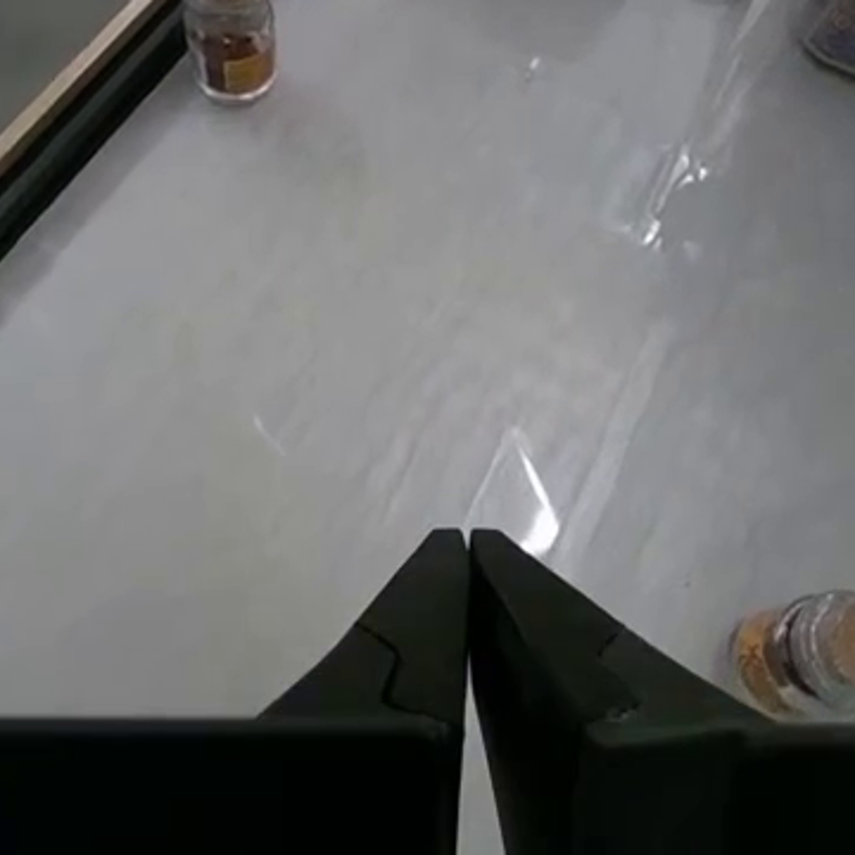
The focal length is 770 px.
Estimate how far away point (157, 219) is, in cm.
35.2
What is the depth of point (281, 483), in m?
0.313
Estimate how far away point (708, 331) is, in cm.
36.1
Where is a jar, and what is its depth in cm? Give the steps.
Position in the image: (224, 70)
Edges: (191, 52), (274, 52)
Span in the image = 274 − 191 = 83 px
Physical span ≈ 3.9 cm
Depth = focal length × physical span / span in the image = 770 × 3.9 / 83 = 36.2 cm
